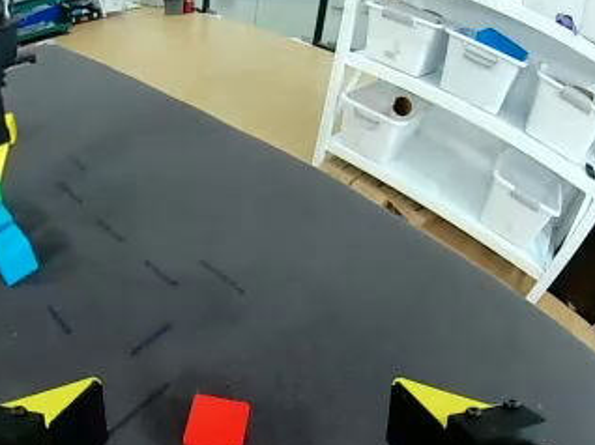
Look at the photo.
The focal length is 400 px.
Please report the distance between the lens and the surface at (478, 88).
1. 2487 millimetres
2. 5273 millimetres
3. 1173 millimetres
3
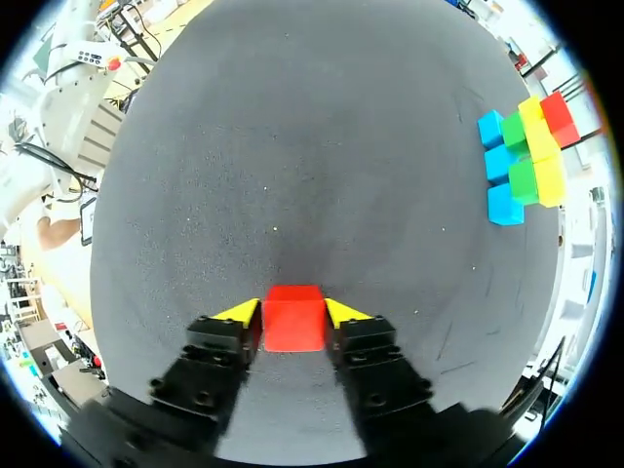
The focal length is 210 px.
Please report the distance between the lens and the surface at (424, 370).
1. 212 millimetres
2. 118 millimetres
2
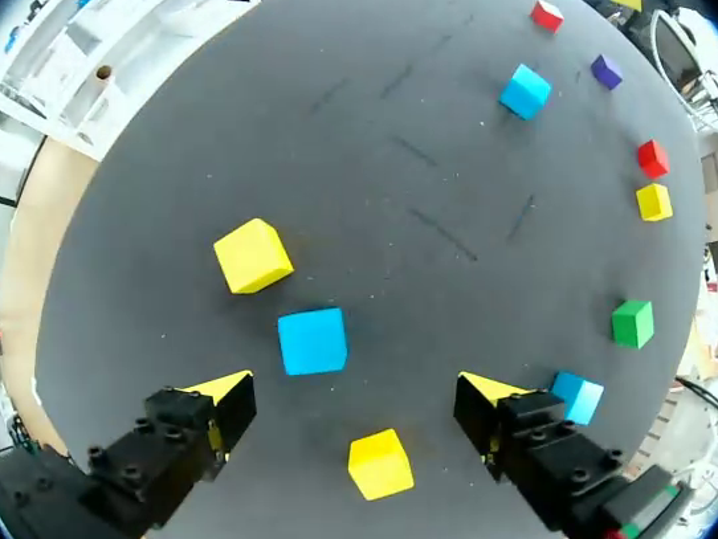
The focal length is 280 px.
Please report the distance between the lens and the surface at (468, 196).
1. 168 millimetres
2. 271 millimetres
1
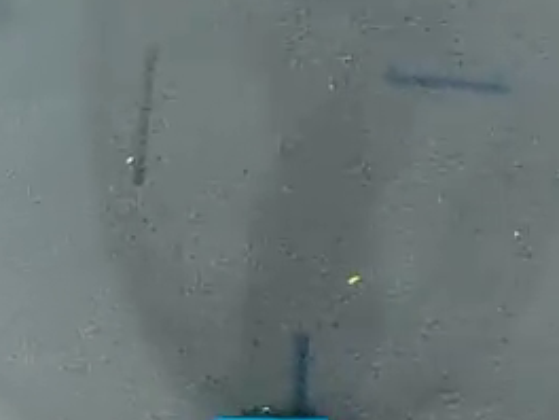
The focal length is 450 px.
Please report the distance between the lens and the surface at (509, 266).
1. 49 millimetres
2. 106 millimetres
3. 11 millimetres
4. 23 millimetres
2
